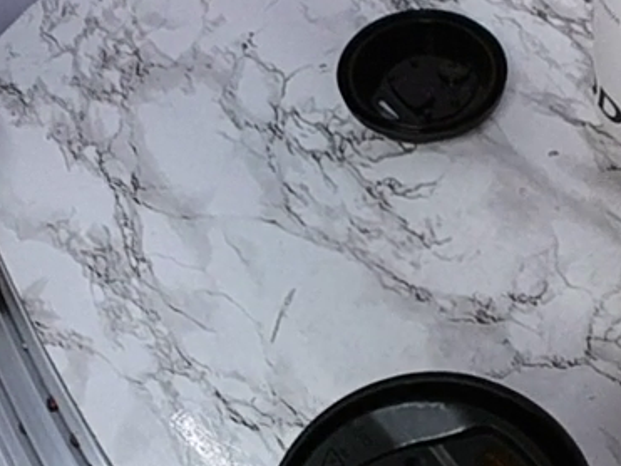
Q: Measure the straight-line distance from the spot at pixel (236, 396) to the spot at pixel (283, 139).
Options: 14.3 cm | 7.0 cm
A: 14.3 cm
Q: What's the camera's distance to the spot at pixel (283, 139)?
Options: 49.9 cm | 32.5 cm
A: 32.5 cm
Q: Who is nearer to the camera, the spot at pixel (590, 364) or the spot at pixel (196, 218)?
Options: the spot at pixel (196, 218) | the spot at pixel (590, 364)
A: the spot at pixel (590, 364)
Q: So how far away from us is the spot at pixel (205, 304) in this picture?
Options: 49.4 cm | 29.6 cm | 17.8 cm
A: 29.6 cm
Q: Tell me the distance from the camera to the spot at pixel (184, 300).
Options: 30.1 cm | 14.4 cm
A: 30.1 cm
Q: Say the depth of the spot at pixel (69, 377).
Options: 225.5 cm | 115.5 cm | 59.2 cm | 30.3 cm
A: 30.3 cm
